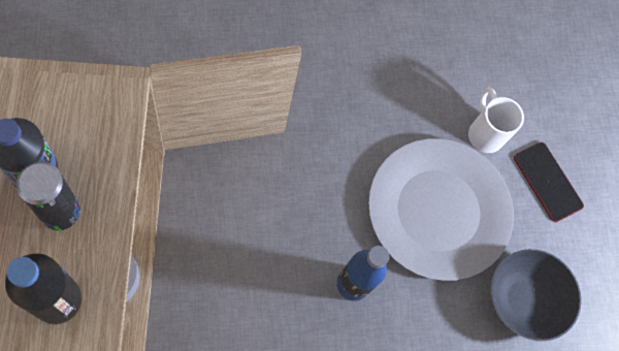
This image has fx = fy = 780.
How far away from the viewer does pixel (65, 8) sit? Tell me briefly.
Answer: I'd say 1.48 m.
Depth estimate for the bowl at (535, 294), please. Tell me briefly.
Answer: Somewhere near 1.40 m.
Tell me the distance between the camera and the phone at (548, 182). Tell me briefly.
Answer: Close to 1.46 m.
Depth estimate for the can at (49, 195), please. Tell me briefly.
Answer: The camera is 0.90 m from the can at (49, 195).
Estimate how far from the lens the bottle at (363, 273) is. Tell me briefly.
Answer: 1.21 m from the camera.
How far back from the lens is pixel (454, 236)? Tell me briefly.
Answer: It's about 1.42 m away.
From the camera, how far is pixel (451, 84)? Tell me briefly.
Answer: About 1.51 m from the camera.
